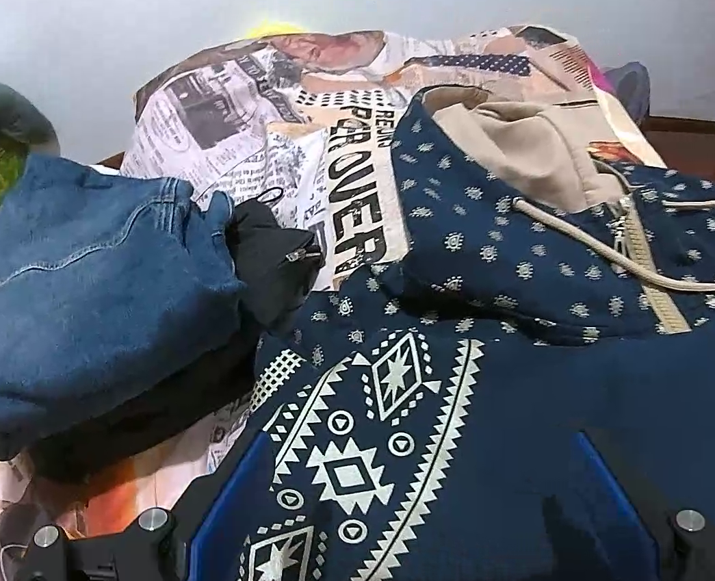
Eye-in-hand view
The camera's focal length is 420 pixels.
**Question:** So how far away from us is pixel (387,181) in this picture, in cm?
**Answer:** 31.5cm

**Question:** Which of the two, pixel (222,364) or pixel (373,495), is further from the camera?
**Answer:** pixel (222,364)

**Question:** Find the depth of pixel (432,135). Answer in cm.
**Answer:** 29.6cm

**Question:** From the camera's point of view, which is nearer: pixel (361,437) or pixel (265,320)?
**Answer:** pixel (361,437)

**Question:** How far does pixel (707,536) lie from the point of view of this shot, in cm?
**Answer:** 4.8cm

